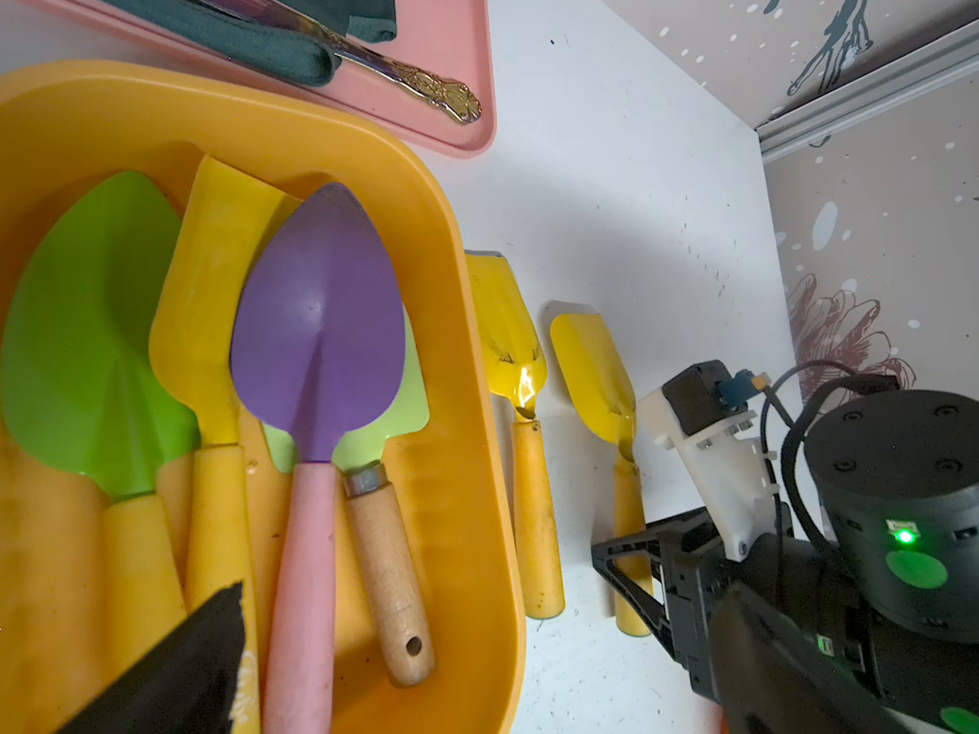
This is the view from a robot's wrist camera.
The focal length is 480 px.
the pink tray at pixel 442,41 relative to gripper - left 2.7 centimetres / up 10.6 centimetres / forward 29.6 centimetres
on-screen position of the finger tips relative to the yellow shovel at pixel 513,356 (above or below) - below
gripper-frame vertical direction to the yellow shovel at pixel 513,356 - down
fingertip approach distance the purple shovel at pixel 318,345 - 12.0 centimetres
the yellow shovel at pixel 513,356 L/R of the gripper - right
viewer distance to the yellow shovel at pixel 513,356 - 27.2 centimetres
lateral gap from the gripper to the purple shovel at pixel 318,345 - left 7.1 centimetres
